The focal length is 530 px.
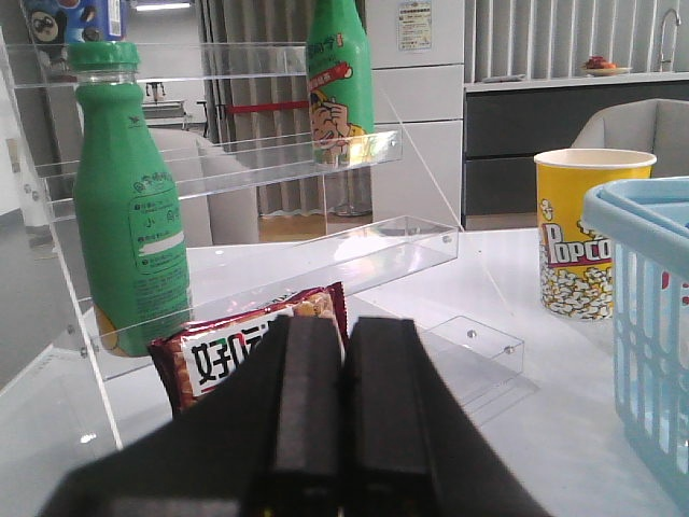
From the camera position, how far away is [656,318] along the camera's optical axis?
1.102ft

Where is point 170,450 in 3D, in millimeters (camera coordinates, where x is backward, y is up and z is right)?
(-66, -27, -22)

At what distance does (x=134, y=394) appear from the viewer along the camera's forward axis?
507 mm

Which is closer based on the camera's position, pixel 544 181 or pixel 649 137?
pixel 544 181

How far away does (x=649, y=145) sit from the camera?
1.682m

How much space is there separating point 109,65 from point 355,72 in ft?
0.807

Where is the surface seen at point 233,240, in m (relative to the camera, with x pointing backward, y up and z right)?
(-1.459, -0.017, -0.310)

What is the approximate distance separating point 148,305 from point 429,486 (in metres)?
0.321

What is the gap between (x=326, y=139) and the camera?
0.504 meters

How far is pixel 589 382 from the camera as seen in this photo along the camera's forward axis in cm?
48.1

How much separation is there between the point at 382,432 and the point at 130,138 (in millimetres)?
313

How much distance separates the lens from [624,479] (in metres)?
0.366

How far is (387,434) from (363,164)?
470mm

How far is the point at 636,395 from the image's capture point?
0.379 meters

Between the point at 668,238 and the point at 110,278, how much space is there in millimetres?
332

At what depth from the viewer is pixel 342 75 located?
0.503 meters

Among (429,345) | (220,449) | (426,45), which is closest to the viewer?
(220,449)

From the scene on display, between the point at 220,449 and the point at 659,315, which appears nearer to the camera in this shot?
the point at 220,449

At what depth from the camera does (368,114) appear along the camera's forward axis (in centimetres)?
53.5

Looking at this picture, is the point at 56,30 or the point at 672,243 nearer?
the point at 672,243

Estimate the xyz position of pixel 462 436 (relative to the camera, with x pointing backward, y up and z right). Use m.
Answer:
(-0.078, -0.030, 0.017)

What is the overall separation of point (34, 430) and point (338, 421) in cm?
48.0

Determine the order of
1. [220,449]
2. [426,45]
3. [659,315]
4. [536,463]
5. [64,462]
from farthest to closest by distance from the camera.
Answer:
[426,45]
[64,462]
[536,463]
[659,315]
[220,449]
